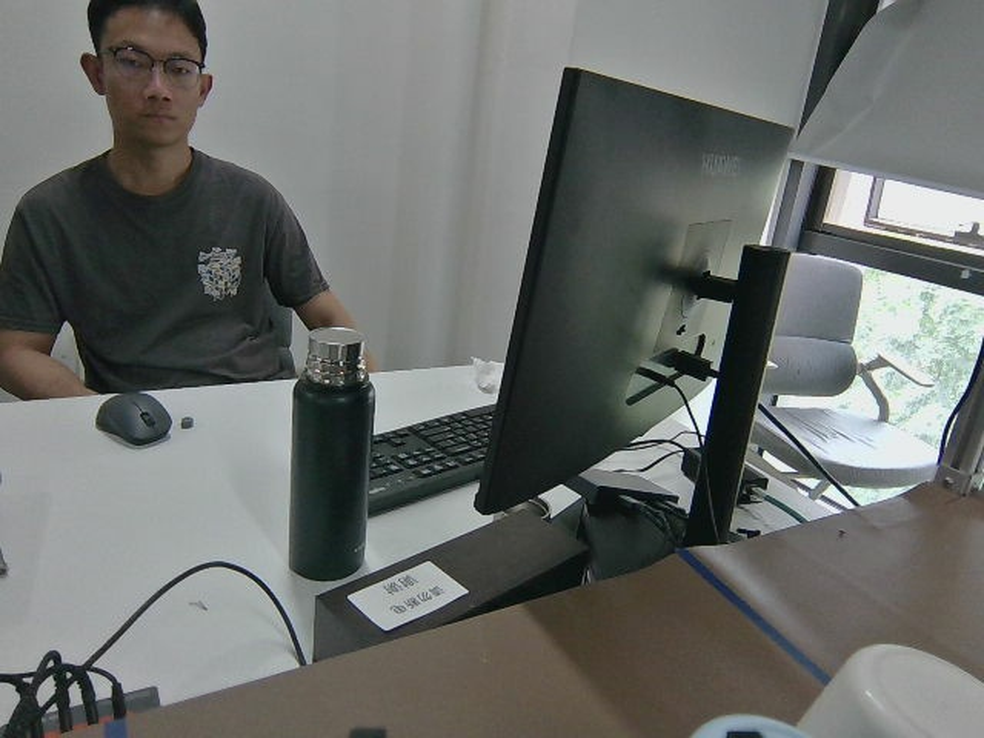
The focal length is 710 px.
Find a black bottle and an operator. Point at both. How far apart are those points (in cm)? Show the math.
Black bottle: at (332, 455), depth ≈ 60.6 cm
Operator: at (152, 263), depth ≈ 124.6 cm
Gap in the image plane ≈ 52.7 cm
Depth gap = 124.6 − 60.6 = 64.0 cm
Straight-line distance = √(gap in the image plane² + depth gap²) = √(52.7² + 64.0²) = 82.9 cm
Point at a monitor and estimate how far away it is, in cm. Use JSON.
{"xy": [644, 291], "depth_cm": 59.1}
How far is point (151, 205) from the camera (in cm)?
123.6
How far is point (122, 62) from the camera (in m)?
1.116
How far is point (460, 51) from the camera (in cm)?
195.8
